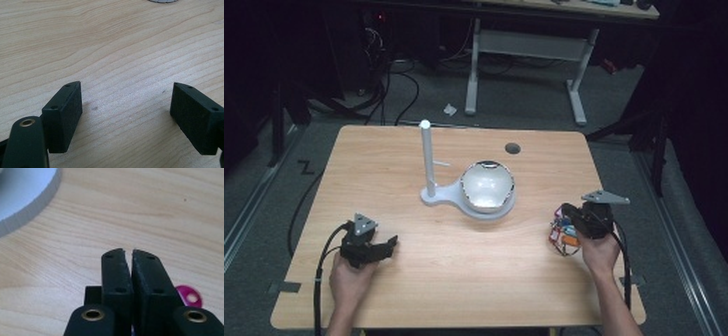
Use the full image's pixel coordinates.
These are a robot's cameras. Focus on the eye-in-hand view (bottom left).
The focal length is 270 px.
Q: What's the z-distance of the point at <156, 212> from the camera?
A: approximately 22.8 cm
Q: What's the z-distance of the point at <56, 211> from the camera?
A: approximately 22.8 cm
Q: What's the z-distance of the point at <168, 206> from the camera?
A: approximately 23.3 cm
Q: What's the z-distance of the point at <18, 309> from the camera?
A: approximately 17.5 cm
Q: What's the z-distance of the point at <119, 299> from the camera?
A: approximately 7.9 cm
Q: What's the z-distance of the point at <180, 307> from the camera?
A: approximately 7.7 cm
